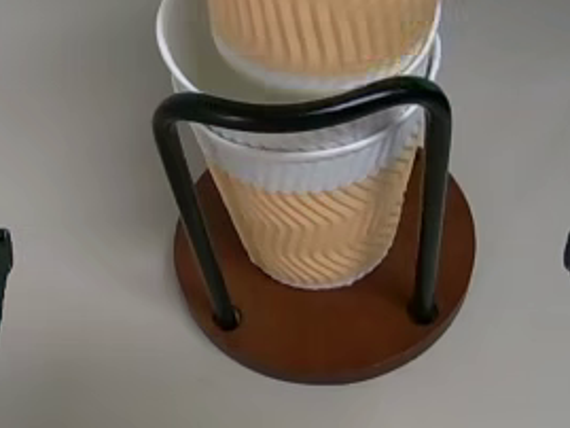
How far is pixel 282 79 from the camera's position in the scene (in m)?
0.19

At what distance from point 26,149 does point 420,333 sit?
175 millimetres

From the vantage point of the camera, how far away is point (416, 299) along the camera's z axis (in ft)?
0.88

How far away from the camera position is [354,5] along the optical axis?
0.17m

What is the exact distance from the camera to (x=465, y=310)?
28.6cm

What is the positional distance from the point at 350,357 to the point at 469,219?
2.59 inches

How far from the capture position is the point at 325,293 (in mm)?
284

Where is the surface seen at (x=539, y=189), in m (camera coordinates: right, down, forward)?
(0.090, -0.009, 0.308)

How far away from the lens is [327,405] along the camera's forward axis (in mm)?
272

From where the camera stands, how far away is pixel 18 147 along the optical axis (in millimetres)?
338

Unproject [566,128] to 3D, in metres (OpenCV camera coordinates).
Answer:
(0.104, -0.032, 0.322)

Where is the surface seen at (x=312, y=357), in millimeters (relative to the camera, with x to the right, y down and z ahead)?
(8, 46, 272)

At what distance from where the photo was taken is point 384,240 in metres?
0.27

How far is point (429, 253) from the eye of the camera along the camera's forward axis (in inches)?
9.73

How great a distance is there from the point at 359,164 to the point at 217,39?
0.05m
